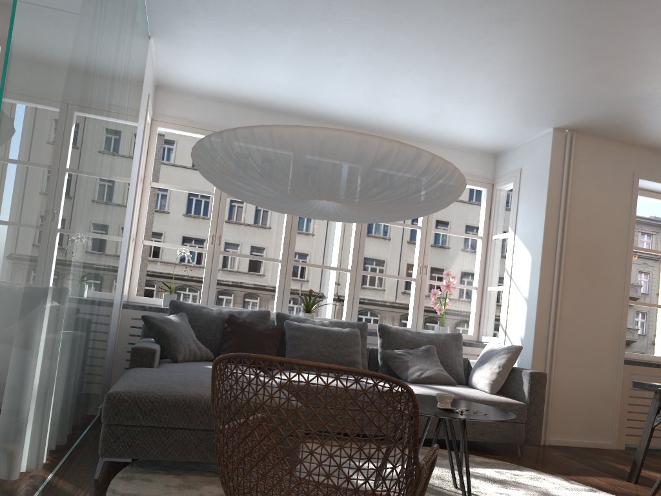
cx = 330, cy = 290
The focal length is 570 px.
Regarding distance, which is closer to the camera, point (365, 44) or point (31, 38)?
point (31, 38)

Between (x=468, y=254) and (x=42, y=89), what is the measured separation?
179 feet

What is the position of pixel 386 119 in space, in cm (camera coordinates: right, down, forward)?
(52, -160, 533)

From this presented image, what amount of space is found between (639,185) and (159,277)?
58815mm

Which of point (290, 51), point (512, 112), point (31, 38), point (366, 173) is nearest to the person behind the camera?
point (31, 38)

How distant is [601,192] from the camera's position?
17.1 ft

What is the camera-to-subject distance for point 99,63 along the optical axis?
2.50m

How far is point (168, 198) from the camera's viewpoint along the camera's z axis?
60904mm

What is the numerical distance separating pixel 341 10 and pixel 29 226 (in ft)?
8.54

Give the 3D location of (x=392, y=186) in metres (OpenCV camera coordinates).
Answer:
(0.29, -0.48, 2.64)

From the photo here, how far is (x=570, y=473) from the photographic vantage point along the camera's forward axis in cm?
393

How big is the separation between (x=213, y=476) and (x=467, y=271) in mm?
53005

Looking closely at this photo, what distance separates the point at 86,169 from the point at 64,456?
1.45 m

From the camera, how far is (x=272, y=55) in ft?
14.1

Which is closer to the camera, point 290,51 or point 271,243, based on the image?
point 290,51

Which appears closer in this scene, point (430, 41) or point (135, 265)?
point (430, 41)

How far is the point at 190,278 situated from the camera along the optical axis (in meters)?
60.3

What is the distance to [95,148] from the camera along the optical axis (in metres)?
2.67

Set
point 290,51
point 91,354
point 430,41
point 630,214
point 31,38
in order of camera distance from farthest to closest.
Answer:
point 630,214
point 290,51
point 430,41
point 91,354
point 31,38

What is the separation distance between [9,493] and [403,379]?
318 centimetres

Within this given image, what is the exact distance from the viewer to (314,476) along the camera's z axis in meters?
3.05

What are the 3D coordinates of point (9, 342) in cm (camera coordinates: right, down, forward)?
(-95, 15, 169)

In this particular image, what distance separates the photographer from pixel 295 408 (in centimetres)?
164
